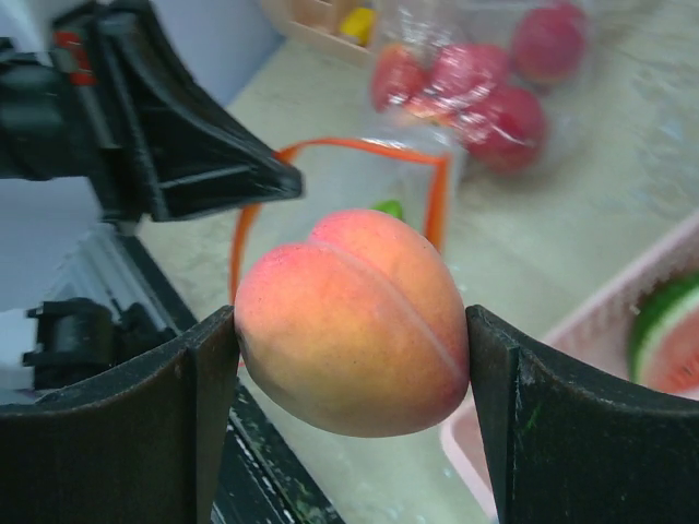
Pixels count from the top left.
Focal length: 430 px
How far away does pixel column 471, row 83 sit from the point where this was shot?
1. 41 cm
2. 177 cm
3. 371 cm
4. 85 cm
1.
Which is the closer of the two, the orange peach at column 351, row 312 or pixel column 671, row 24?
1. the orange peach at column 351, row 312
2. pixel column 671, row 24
1.
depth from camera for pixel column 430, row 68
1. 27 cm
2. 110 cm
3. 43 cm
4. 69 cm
3.
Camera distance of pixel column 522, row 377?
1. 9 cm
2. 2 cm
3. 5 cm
1.
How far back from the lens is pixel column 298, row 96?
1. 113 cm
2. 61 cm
2.
